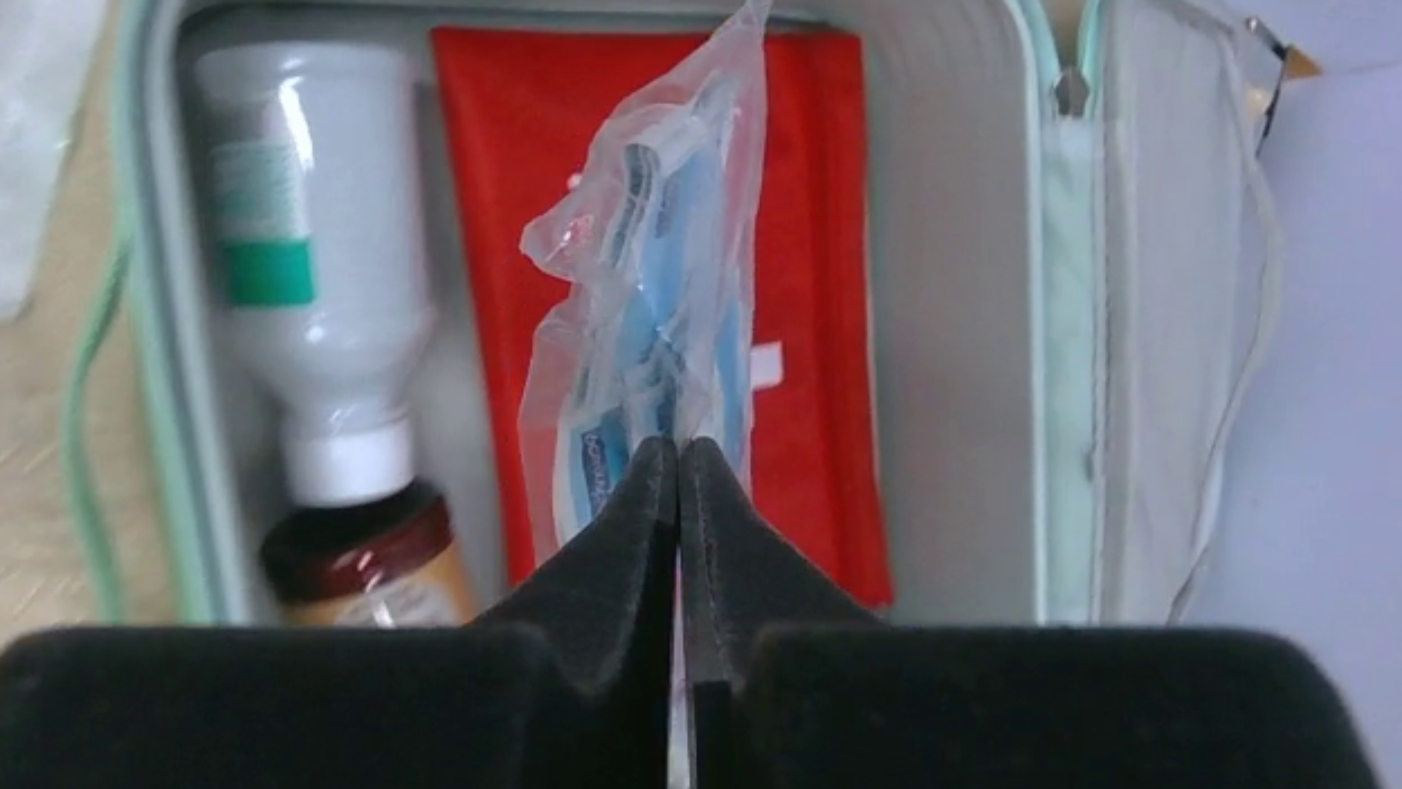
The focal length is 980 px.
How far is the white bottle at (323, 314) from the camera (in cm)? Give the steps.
Real size ≈ 10.0 cm
Edge pixels: (298, 42), (342, 505)
Size in the image = √((342 − 298)² + (505 − 42)²) = 465 px
Depth = focal length × real size / size in the image = 980 × 10.0 / 465 = 21.1 cm
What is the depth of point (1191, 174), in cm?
35.2
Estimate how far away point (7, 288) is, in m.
0.21
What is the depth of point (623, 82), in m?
0.26
